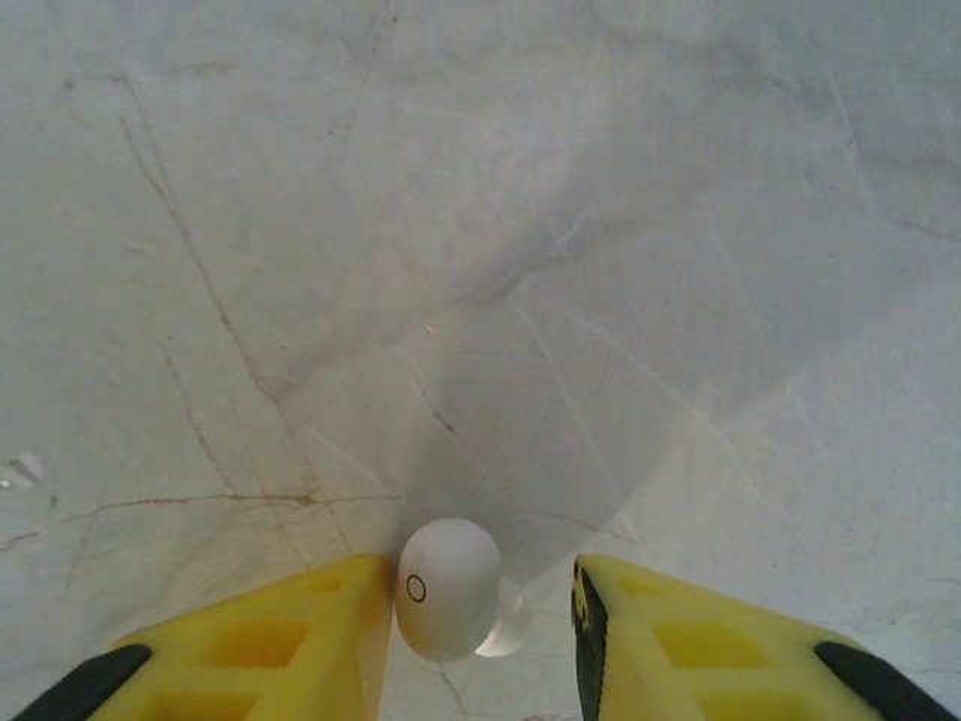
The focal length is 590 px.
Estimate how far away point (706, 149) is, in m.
0.098
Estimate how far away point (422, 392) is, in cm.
8.9
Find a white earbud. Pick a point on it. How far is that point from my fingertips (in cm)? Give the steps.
Where the fingertips would meet: pixel (482, 585), depth ≈ 9.3 cm
White earbud: pixel (458, 612), depth ≈ 8.4 cm
Ahead = object depth - fingertip depth = 8.4 - 9.3 = -0.9 cm
Right of the fingertips ≈ -0.4 cm
Down from the fingertips ≈ 0.0 cm
Total distance = √(ahead² + right² + down²) = √((-0.9)² + (-0.4)² + 0.0²) = 1.0 cm
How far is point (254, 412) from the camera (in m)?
0.081
